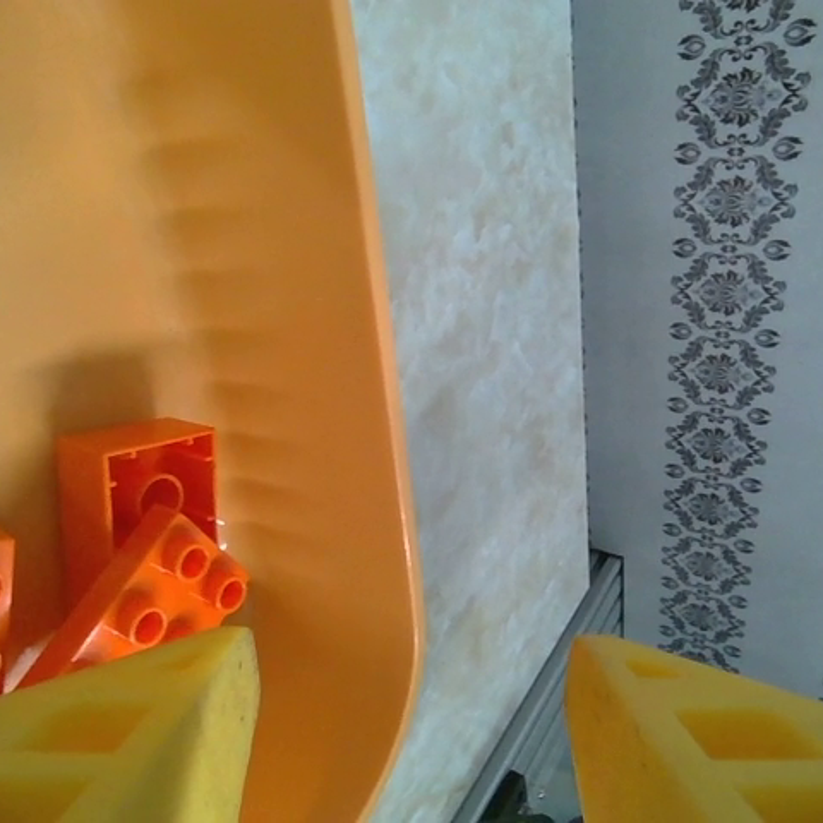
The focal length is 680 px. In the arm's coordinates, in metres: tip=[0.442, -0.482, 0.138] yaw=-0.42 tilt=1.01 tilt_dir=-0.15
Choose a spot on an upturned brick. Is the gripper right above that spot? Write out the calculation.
Upturned brick: at (136, 491)
Spot straight below the gripper: (10, 507)
Offset right in the picture ≈ 0.018 m
Offset up in the picture ≈ 0.002 m
Picture right, in the arm's axes = (cos(yaw), sin(yaw)) = (cos(-0.42), sin(-0.42)) = (0.913, -0.408)
Picture up, in the arm's axes = (-sin(yaw), cos(yaw)) = (0.408, 0.913)
Move = offset right × picture right + offset up × picture up = 0.018 × (0.913, -0.408) + 0.002 × (0.408, 0.913) = (0.017, -0.006) m
Target = tip + move = (0.442, -0.482) + (0.017, -0.006) = (0.459, -0.488) m
Distance to move = √(0.017² + (-0.006)²) = 0.018 m
Lined up (within 0.02 m)? 0.018 < 0.02, so yes
